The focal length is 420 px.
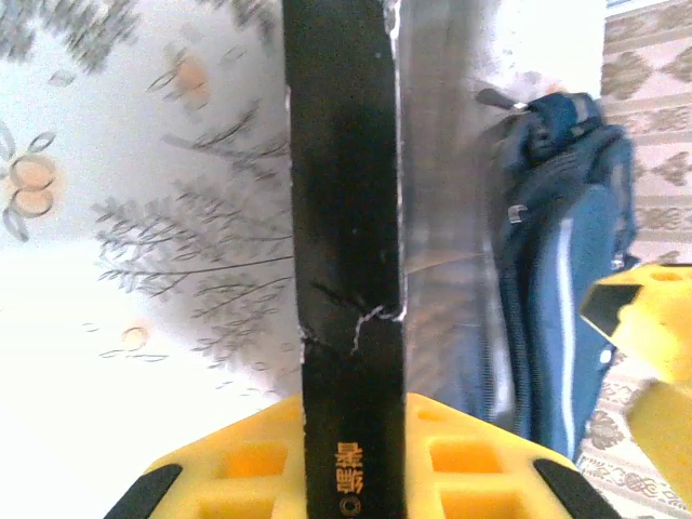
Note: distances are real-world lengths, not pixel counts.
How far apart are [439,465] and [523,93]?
0.400 metres

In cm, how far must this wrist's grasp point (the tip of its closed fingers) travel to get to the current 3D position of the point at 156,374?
8.9

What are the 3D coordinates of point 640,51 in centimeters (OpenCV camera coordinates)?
(42.3, -30.4, 60.6)

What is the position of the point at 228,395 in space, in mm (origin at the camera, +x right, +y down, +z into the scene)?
(-50, 55, 172)

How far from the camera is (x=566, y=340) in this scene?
0.281 metres

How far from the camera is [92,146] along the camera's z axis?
0.420 ft

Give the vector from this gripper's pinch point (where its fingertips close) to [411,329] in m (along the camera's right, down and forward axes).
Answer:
(0.037, 0.009, 0.171)

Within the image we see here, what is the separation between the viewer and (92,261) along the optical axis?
0.131 m

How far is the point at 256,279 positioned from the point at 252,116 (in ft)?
0.220

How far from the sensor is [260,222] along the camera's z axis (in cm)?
17.7

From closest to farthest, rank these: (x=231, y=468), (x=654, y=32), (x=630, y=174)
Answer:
(x=231, y=468) → (x=630, y=174) → (x=654, y=32)

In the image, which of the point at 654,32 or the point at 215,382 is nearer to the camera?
the point at 215,382

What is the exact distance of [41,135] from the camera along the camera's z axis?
11.8 centimetres

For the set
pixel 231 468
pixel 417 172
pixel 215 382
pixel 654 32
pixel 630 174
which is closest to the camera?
pixel 231 468

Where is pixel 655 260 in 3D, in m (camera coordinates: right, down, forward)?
(0.449, 0.000, 0.612)

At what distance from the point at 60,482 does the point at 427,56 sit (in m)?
0.276

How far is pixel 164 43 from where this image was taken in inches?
5.58

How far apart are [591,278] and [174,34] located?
327 millimetres

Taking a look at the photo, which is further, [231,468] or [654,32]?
[654,32]

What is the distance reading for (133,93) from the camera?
13.6 cm

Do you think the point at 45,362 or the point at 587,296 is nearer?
the point at 45,362

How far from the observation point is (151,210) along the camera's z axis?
143 millimetres

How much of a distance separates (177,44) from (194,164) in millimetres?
41

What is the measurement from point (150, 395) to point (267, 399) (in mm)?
54

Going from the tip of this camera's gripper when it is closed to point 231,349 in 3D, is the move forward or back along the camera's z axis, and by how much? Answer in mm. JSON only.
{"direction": "forward", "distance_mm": 78}

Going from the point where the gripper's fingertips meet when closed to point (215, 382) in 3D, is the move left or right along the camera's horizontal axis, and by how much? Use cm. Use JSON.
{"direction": "left", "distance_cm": 5.5}

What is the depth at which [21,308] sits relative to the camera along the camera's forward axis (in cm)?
11.8
